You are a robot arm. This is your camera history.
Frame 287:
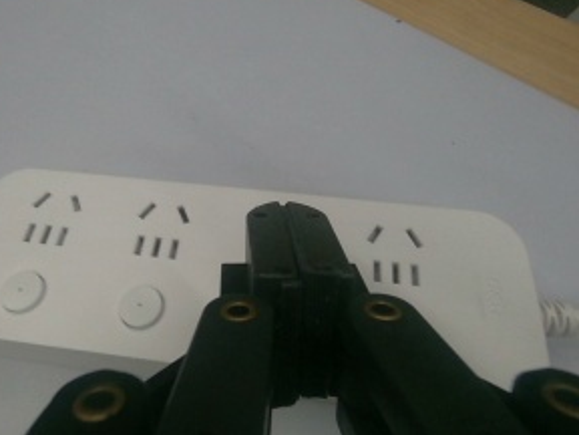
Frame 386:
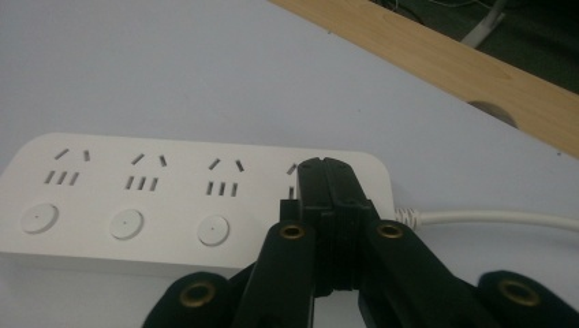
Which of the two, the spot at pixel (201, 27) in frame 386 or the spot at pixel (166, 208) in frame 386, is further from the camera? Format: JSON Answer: {"value": "spot at pixel (201, 27) in frame 386"}
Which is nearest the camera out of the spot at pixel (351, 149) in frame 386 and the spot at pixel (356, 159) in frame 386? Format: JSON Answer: {"value": "spot at pixel (356, 159) in frame 386"}
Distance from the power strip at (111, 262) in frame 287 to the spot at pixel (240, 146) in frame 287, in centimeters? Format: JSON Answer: {"value_cm": 9.4}
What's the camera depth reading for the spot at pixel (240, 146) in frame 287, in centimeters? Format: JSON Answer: {"value_cm": 21.7}
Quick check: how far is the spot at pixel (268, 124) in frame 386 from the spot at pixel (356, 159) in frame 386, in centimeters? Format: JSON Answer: {"value_cm": 7.8}
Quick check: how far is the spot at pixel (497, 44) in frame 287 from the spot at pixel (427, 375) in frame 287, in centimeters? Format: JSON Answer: {"value_cm": 28.8}
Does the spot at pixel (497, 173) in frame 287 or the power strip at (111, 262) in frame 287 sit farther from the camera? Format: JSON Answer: {"value": "spot at pixel (497, 173) in frame 287"}
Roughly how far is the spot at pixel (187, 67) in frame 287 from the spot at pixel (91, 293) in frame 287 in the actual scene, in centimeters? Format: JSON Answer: {"value_cm": 14.9}
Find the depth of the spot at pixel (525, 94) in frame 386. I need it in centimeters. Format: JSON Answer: {"value_cm": 25.9}
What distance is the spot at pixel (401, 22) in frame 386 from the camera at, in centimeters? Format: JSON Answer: {"value_cm": 31.0}
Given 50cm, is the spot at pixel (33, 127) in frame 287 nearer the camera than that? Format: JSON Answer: {"value": true}
